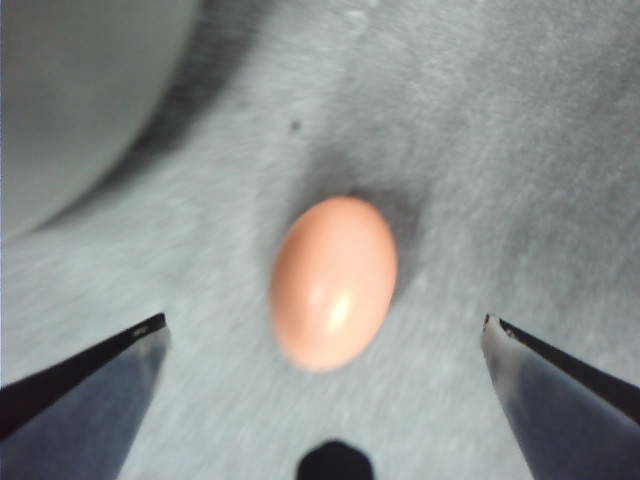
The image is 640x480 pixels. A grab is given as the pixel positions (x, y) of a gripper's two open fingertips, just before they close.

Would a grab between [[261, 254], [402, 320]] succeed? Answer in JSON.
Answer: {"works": true}

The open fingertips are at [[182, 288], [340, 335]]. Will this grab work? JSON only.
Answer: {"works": false, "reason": "finger_hits_object"}

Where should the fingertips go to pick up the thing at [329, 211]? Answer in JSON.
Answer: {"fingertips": [[255, 247], [416, 310]]}

